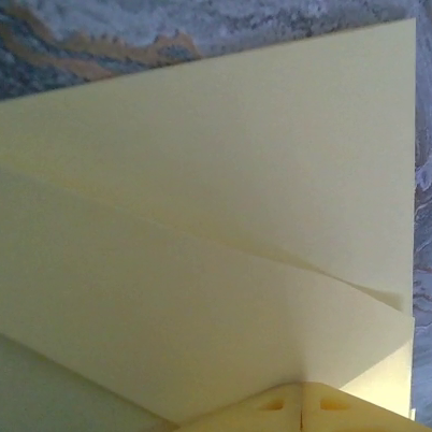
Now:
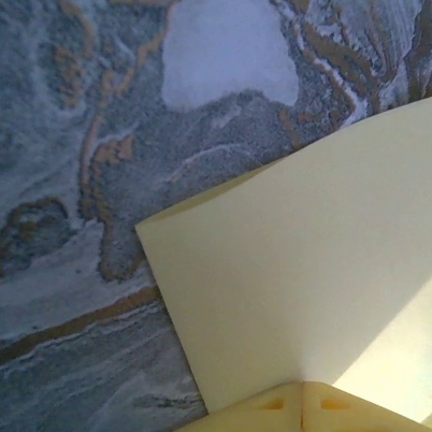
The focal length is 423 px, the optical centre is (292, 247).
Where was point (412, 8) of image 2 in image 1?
out of view
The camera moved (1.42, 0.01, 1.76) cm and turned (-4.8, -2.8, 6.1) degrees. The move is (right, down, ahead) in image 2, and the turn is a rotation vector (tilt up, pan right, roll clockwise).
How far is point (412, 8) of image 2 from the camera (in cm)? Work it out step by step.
Match in image 1: out of view, so can't triangulate
Estimated depth ~ 7.3 cm
